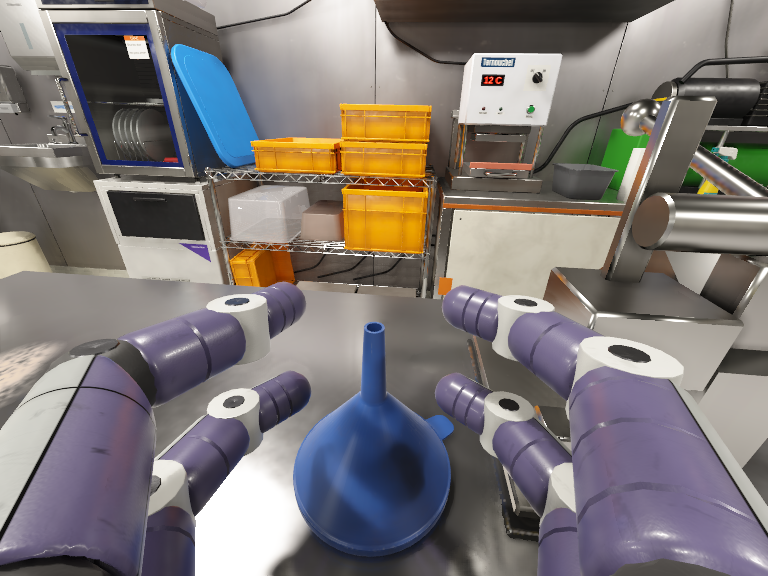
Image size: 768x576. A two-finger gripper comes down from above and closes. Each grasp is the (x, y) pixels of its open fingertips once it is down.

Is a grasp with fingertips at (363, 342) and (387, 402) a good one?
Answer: Yes

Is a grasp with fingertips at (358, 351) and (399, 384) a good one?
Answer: Yes

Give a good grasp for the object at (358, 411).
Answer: [[349, 373], [398, 375]]

